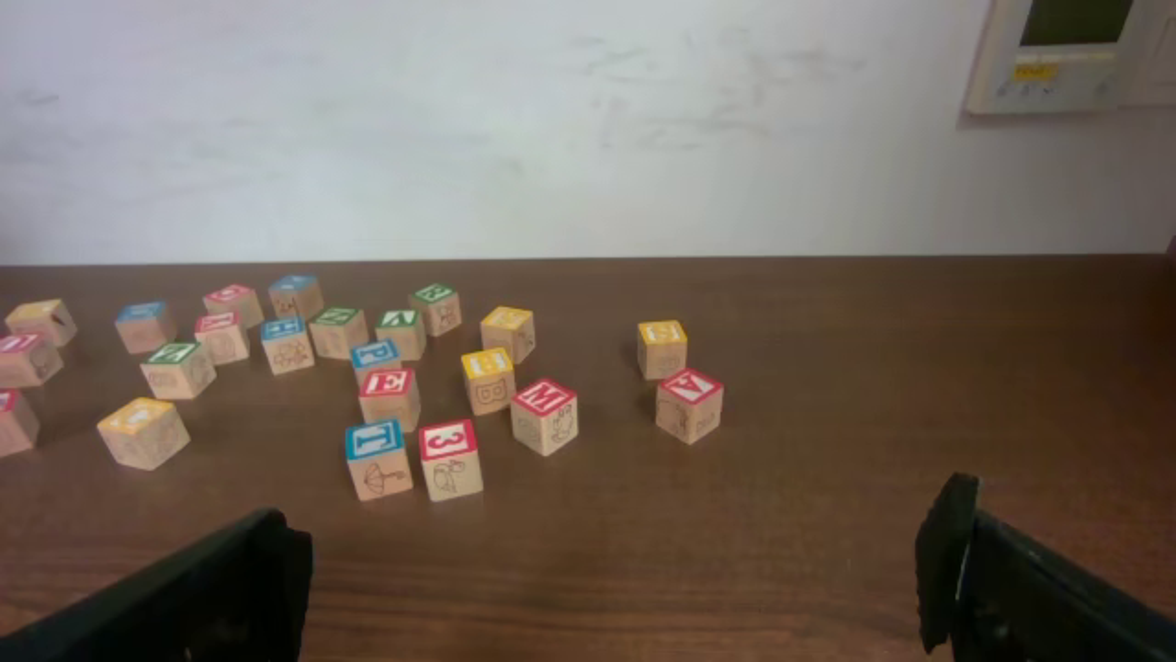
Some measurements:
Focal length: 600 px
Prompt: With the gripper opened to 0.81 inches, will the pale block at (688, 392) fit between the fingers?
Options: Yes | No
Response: No

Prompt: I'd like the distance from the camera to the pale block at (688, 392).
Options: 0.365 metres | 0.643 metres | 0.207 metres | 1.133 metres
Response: 0.365 metres

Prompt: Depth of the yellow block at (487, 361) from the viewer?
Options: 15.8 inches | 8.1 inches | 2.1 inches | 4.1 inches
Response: 15.8 inches

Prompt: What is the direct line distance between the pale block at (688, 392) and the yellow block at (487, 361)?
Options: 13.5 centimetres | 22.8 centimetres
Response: 13.5 centimetres

